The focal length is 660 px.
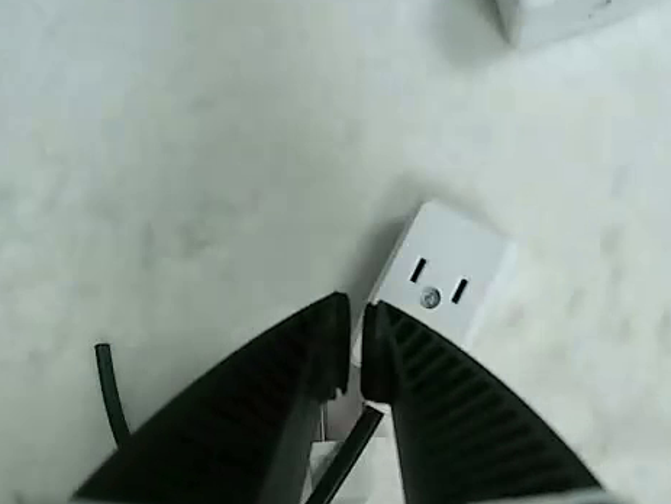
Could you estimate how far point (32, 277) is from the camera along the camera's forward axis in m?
0.231

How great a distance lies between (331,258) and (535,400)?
7.3 centimetres

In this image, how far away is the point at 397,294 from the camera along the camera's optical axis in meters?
0.185

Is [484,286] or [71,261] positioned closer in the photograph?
[484,286]

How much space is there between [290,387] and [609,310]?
111mm

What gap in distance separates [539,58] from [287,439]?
0.143 m

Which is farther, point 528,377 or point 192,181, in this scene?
point 192,181

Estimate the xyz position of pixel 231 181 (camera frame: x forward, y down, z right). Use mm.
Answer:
(217, -23, -34)

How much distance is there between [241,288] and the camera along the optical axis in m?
0.211

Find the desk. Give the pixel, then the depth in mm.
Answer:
[135, 60], 231 mm

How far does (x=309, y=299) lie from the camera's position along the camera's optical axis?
0.673 ft

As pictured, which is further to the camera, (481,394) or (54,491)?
(54,491)

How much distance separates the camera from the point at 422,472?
0.091 metres

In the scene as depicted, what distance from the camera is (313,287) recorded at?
0.672 feet

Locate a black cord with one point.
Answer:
(348, 452)

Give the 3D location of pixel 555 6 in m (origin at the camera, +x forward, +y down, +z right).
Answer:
(0.171, -0.065, 0.059)

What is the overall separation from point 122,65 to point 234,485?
0.607 ft

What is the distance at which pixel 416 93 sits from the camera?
0.202m

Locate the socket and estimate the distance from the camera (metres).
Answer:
(441,277), 0.184 metres

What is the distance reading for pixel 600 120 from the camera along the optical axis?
0.611 feet
